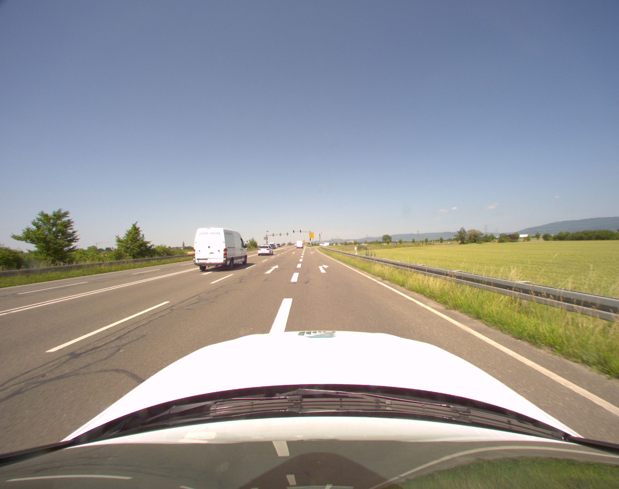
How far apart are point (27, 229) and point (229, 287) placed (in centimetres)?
2250

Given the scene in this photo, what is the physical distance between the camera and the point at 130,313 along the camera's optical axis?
538 centimetres

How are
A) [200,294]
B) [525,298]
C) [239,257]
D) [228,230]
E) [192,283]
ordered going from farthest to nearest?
[239,257] > [228,230] > [192,283] > [200,294] > [525,298]

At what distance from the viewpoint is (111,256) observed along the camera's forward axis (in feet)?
83.6

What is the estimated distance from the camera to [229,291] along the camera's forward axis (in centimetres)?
776

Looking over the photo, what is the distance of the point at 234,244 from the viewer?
51.4 feet

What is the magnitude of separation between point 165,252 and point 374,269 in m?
33.1

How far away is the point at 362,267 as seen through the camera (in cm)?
1351

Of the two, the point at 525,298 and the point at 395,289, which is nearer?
the point at 525,298

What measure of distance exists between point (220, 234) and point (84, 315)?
819cm

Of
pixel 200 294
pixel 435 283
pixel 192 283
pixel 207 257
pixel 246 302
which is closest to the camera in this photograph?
pixel 246 302

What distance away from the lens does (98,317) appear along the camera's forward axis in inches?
200

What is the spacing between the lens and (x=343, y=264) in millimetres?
17666

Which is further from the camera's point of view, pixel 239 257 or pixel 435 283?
pixel 239 257

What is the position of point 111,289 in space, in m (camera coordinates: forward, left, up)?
(8.48, 7.41, -1.69)

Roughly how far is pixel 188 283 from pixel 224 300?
4.19 meters

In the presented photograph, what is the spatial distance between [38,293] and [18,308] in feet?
12.9

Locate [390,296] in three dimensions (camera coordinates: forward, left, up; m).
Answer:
(6.67, -2.22, -1.53)

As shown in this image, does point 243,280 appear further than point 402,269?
Yes

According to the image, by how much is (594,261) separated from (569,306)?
3071cm

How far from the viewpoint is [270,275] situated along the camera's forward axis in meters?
11.8

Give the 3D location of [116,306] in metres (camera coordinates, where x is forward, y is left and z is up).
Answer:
(5.99, 5.11, -1.63)

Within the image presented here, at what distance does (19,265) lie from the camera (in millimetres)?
16673
